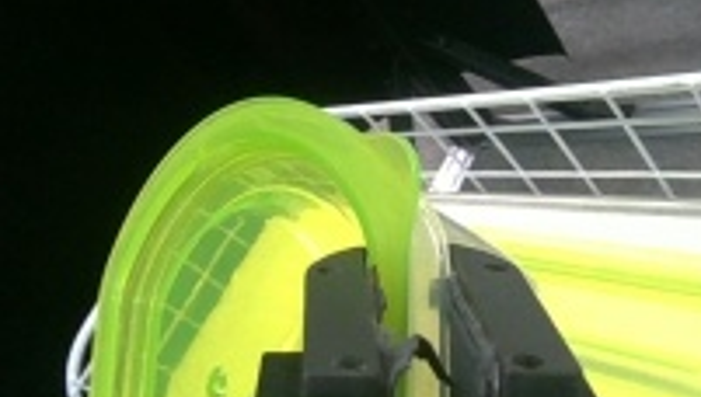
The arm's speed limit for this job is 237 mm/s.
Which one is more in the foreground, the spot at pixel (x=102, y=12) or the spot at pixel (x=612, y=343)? The spot at pixel (x=612, y=343).
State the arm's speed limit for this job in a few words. 237 mm/s
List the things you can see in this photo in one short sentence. A translucent lime-green container, yellow-green items, a white wire rack and dark gripper fingers are in view.
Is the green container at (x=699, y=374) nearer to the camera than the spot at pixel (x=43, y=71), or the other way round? The green container at (x=699, y=374).
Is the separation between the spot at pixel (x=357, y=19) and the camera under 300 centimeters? Yes.
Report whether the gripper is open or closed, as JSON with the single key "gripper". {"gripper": "closed"}
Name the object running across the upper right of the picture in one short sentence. It is the side of a white wire basket or rack.
